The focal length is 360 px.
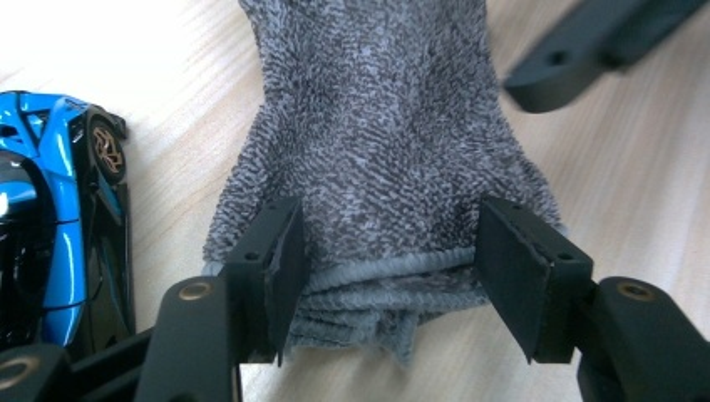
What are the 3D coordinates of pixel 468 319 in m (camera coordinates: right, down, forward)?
(0.038, 0.040, 0.123)

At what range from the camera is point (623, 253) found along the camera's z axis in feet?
0.446

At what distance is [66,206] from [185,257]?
0.037m

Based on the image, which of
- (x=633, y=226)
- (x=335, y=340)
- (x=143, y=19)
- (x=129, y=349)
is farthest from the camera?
(x=143, y=19)

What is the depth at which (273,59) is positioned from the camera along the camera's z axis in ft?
0.349

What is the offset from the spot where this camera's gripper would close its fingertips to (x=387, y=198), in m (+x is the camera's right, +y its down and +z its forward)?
(-0.001, -0.008, -0.021)

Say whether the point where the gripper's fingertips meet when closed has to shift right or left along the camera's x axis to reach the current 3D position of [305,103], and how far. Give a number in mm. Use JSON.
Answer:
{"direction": "left", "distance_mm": 24}

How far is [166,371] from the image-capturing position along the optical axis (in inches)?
1.86

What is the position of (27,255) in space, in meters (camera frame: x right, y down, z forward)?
(-0.088, 0.014, 0.097)

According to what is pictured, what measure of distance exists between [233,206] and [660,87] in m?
0.202

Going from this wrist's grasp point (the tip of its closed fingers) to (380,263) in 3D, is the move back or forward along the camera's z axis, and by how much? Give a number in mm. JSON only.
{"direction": "back", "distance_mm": 26}

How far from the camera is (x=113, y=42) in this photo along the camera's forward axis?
0.166 m

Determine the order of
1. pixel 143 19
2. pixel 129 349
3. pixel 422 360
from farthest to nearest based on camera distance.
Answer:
1. pixel 143 19
2. pixel 422 360
3. pixel 129 349

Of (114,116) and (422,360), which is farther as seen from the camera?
(114,116)

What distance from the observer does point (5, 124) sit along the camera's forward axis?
0.396ft

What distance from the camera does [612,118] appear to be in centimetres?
16.3

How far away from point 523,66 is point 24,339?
5.22 inches

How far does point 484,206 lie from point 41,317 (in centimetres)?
11.6

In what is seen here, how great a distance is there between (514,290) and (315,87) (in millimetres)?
77

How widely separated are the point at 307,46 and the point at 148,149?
80mm

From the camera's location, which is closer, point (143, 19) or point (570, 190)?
point (570, 190)

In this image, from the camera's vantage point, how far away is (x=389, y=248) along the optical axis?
0.089 metres

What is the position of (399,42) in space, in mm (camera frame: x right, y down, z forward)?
(13, -49, 111)

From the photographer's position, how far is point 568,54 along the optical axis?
0.238 feet

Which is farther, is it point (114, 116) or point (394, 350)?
point (114, 116)

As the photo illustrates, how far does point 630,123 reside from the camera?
0.533ft

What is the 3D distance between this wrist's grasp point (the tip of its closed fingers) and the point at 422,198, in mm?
22
